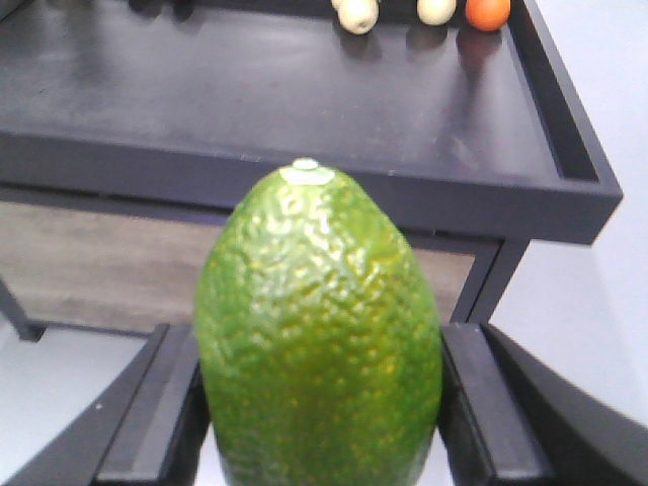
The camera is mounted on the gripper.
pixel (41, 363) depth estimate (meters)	1.236
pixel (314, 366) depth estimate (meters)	0.094
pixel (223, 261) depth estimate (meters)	0.109
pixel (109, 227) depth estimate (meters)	0.892
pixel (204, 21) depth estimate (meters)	1.050
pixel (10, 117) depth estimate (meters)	0.790
